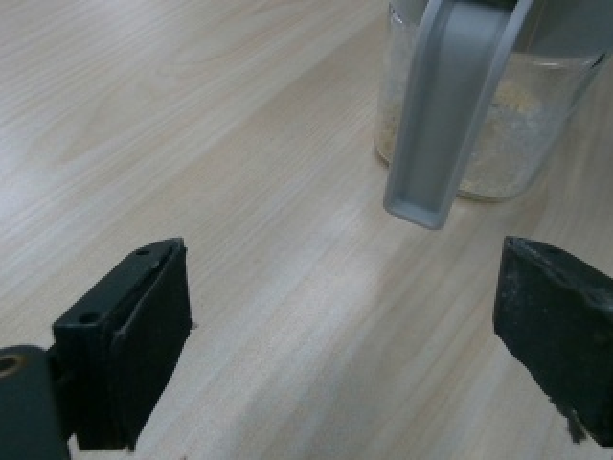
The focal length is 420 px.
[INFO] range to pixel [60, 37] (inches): 10.5
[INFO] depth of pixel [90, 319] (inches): 2.6
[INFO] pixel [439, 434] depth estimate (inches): 5.0
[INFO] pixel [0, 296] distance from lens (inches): 6.3
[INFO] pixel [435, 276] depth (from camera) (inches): 6.2
